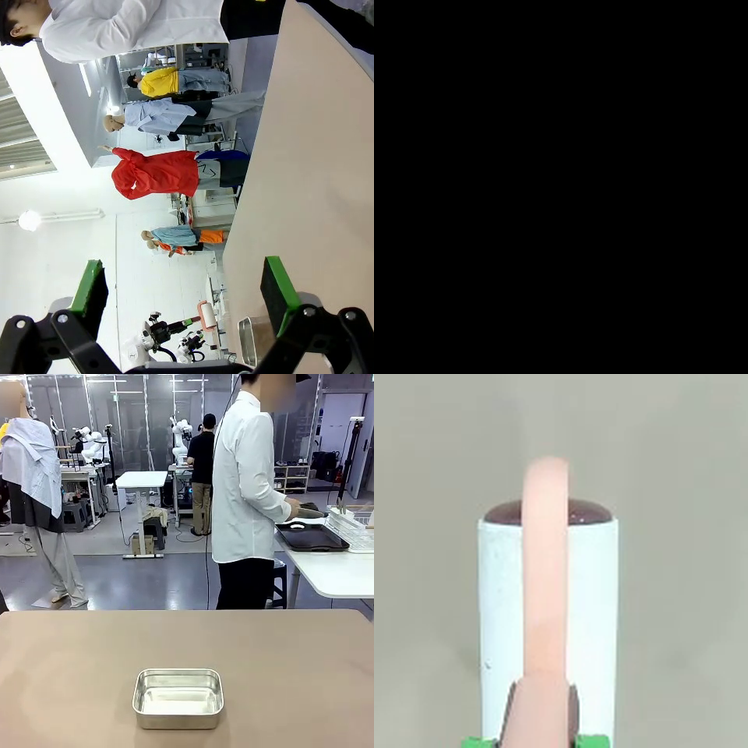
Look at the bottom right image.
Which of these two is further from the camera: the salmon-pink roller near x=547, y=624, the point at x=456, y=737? The point at x=456, y=737
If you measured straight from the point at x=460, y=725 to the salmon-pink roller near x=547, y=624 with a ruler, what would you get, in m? Approx. 0.176 meters
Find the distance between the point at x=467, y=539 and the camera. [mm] Approx. 328 millimeters
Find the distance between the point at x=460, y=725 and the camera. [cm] Approx. 32.9 centimeters
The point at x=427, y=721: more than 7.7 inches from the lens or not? Yes
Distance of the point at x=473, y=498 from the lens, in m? Approx. 0.328 meters
